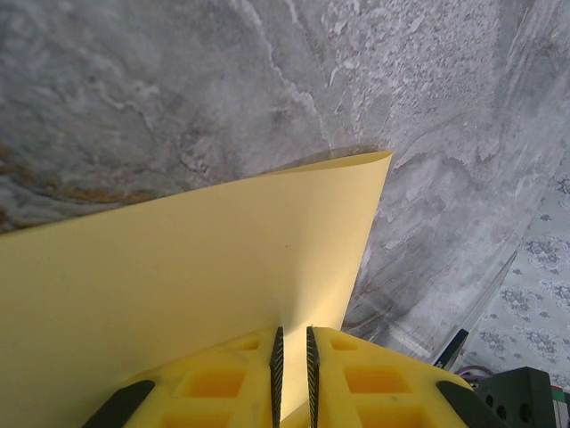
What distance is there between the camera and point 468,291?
0.358m

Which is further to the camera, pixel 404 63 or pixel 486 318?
pixel 486 318

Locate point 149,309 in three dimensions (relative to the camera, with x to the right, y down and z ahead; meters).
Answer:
(-0.024, 0.016, 0.059)

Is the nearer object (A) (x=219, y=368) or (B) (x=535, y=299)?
(A) (x=219, y=368)

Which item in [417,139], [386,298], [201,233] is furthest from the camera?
[386,298]

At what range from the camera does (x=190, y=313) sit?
0.066m

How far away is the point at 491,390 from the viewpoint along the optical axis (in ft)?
0.515

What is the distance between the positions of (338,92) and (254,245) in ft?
0.119

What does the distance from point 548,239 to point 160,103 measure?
2.207ft

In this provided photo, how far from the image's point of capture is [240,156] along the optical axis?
0.201 ft

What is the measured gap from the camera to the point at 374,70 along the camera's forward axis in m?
0.079

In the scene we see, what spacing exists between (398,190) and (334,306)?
0.144ft

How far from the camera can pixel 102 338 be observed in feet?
0.180

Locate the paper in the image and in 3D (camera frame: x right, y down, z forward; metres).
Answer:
(223, 267), at (-0.013, 0.010, 0.067)

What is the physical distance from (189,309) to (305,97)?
4.6 centimetres

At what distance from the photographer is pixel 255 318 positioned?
0.270ft

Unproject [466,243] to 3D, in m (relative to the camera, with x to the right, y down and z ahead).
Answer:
(0.123, 0.020, 0.242)

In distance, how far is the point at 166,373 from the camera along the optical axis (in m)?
0.065
